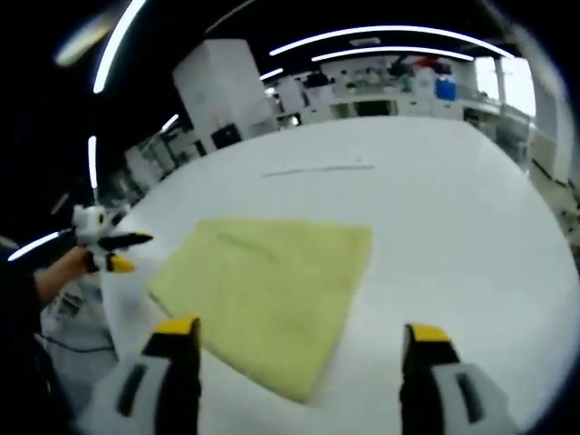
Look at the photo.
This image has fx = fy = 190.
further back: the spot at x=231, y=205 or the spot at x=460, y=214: The spot at x=231, y=205
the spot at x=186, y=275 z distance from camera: 11.0 in
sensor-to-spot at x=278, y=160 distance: 22.3 in
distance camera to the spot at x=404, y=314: 5.8 in
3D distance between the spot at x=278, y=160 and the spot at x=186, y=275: 17.2 in
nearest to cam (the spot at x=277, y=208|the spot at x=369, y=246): The spot at x=369, y=246
